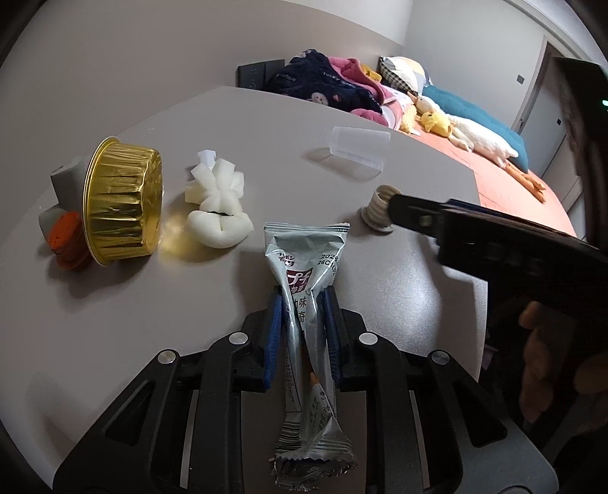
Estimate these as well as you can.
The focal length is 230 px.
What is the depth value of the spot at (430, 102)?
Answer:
117.7 cm
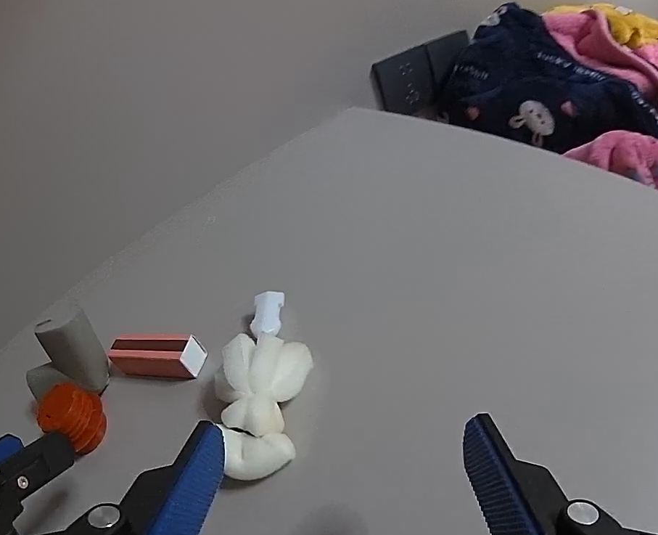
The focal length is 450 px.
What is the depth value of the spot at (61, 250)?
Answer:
36.9 cm
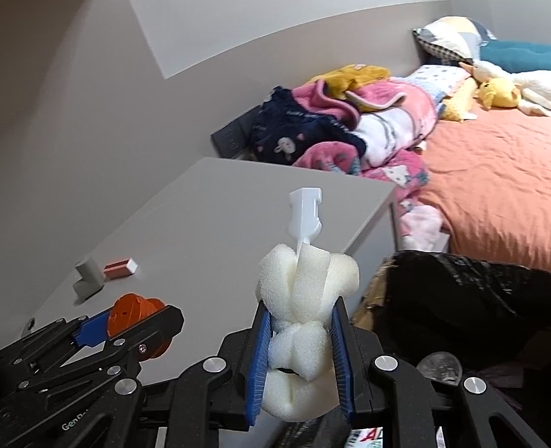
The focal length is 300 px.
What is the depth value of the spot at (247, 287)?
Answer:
31.5 cm
